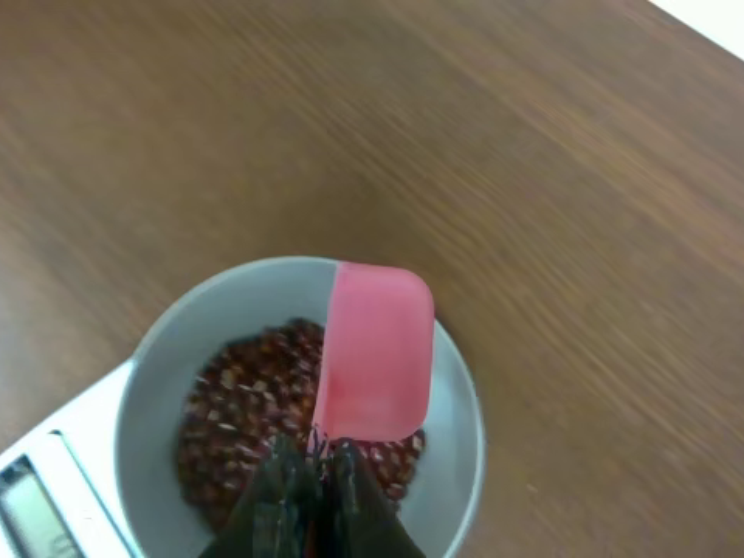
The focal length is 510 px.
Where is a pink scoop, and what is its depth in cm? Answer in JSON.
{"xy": [374, 394], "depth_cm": 9.5}
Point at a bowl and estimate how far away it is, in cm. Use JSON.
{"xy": [270, 292], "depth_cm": 19.6}
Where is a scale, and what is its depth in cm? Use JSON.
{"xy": [36, 509], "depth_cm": 21.4}
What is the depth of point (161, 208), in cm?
29.2
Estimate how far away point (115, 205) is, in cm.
29.3
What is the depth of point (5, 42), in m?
0.34
